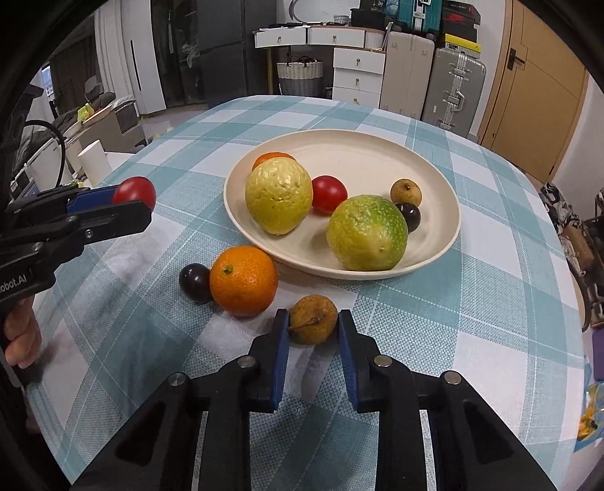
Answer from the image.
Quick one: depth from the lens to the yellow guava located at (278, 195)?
145 millimeters
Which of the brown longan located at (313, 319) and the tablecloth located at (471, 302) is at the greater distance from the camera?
the tablecloth
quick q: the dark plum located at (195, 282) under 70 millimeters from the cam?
nope
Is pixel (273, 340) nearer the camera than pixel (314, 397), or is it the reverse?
pixel (273, 340)
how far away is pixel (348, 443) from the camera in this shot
96 millimeters
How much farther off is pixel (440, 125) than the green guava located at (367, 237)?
1441 millimeters
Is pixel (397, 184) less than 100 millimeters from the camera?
nope
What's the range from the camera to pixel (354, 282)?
158 millimeters
